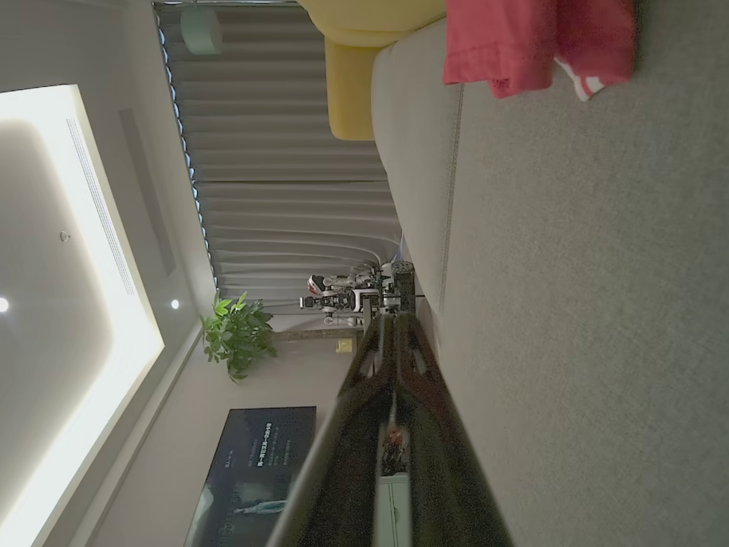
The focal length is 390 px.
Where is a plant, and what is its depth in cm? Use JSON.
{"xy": [242, 336], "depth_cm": 379.1}
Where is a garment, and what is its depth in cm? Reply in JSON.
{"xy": [537, 28], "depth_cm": 14.9}
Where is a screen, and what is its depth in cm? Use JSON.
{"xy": [253, 466], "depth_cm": 289.7}
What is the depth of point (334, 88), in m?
2.65
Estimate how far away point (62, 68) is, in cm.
250.3
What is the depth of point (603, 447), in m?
0.19
